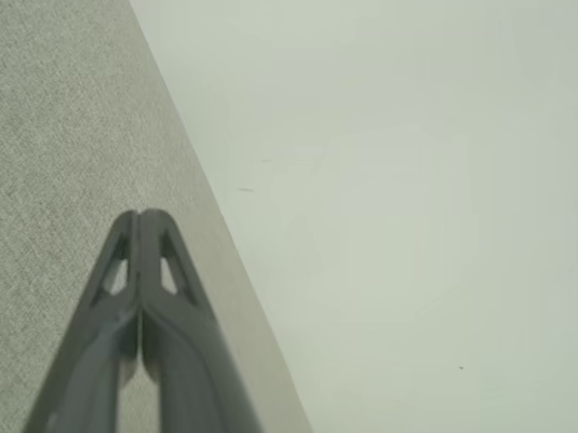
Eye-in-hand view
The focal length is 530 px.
From this vantage point, how far off is pixel column 380, row 83 in centimeters?
Pixel column 380, row 83 appears at a camera distance of 63.6 centimeters.
Is it pixel column 27, row 145 or pixel column 272, row 162 that's closer to the camera?
Of pixel column 272, row 162 and pixel column 27, row 145, the one nearer the lens is pixel column 27, row 145.
Need to know the nearer one: pixel column 34, row 217 or pixel column 494, row 16.
In the depth comparison of pixel column 34, row 217 and pixel column 494, row 16, the closer one is pixel column 34, row 217.
Pixel column 444, row 204 — depth in centimeters?
Along the camera's viewing axis, pixel column 444, row 204 is 71.9 centimeters out.
